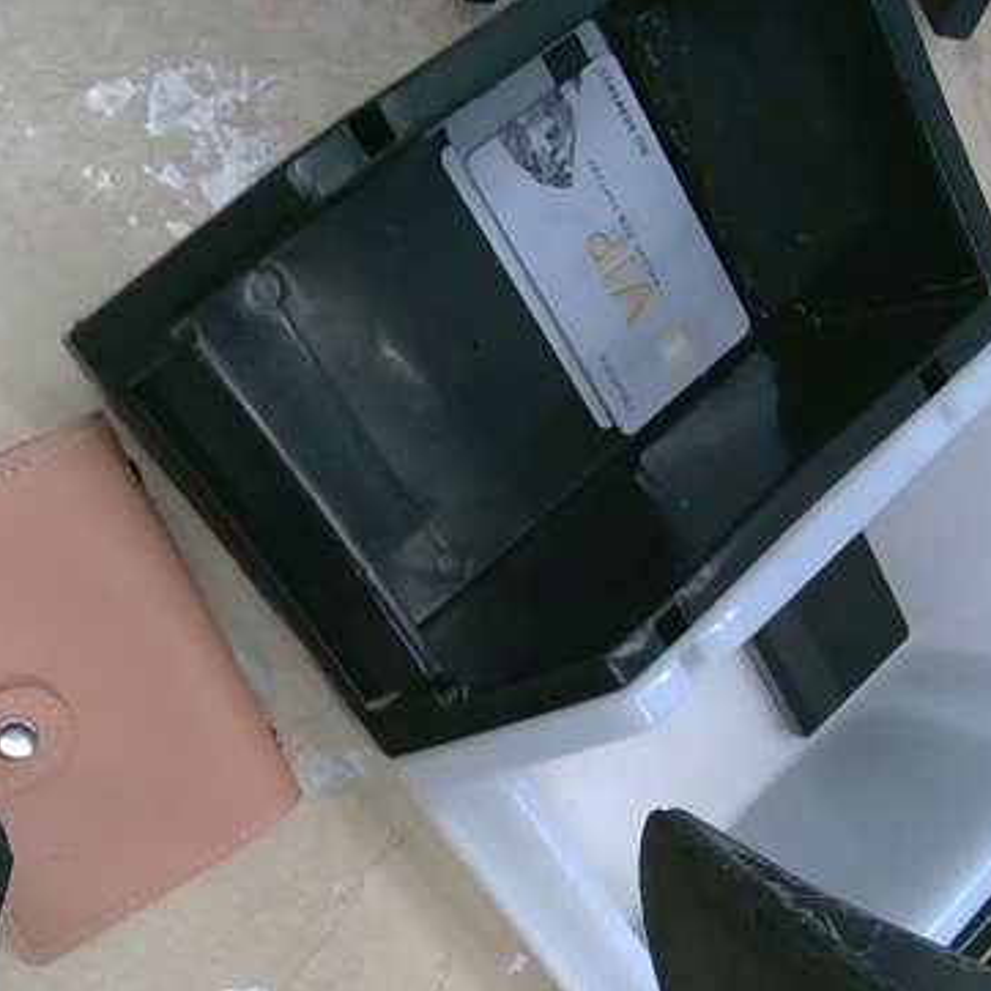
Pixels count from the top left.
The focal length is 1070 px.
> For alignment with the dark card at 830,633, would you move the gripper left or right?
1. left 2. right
2. right
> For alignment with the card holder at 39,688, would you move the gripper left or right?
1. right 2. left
2. left
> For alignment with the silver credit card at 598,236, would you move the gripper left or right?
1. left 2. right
2. right
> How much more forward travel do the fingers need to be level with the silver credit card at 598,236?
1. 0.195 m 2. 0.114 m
1. 0.195 m
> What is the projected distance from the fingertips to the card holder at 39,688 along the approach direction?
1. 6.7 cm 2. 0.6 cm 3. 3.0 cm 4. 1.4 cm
1. 6.7 cm
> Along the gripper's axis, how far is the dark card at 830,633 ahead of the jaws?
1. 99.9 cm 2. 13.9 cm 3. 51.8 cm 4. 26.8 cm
2. 13.9 cm
